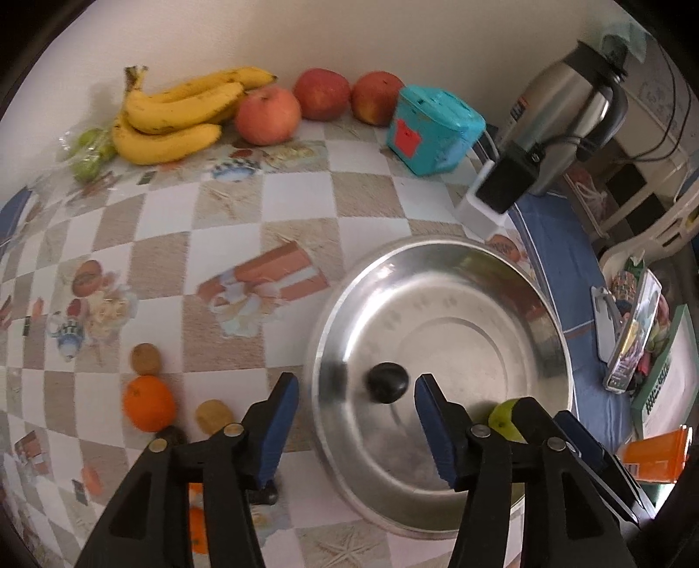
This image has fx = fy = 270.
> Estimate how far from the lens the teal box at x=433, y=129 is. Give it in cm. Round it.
21 cm
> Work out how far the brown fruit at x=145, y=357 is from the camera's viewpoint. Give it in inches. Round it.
6 in
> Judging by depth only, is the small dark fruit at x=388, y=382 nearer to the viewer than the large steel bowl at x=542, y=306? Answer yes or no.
Yes
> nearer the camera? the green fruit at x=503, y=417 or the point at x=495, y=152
The green fruit at x=503, y=417
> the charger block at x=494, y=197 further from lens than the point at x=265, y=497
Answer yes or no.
Yes
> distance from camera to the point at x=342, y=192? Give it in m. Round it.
0.24 m
